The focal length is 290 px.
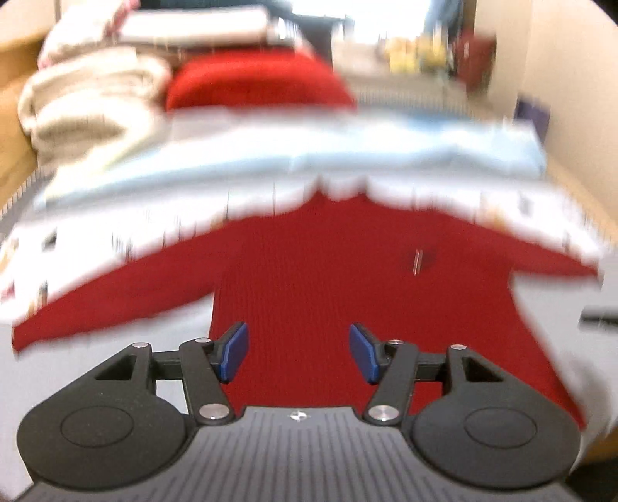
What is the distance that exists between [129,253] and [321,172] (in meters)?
0.465

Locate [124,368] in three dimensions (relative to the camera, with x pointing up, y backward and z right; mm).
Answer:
(-37, -78, -59)

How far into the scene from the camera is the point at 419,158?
75.0 cm

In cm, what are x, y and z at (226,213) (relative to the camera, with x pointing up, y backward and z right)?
(8.7, -55.1, -14.5)

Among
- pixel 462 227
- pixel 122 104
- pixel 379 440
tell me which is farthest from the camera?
pixel 122 104

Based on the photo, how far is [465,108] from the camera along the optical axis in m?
1.250

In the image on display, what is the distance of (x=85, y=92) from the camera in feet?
1.966

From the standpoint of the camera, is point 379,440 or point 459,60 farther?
point 459,60

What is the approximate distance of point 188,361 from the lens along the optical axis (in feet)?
0.274

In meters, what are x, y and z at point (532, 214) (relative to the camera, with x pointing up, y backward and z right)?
(0.120, -0.599, 0.637)

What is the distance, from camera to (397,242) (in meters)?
0.487

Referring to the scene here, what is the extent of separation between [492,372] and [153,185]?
739 mm

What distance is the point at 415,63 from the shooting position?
1.150m

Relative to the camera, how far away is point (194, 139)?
0.736 metres

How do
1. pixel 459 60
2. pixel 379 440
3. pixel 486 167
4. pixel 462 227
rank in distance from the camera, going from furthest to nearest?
pixel 459 60 > pixel 486 167 > pixel 462 227 > pixel 379 440

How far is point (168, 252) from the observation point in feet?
1.548

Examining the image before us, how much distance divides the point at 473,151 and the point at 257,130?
2.268 ft

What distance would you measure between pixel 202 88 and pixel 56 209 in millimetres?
536

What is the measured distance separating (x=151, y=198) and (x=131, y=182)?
115 mm

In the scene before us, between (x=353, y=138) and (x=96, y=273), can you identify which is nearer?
(x=96, y=273)

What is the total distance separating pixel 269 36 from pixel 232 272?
749 mm

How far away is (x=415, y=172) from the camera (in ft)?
2.276
